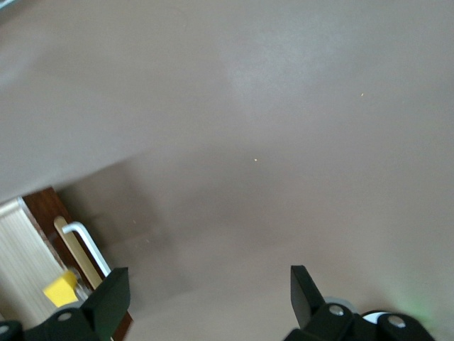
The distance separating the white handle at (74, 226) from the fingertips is 412 millimeters.
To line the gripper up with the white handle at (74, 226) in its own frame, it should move 258 millimeters to the left and 74 millimeters down.
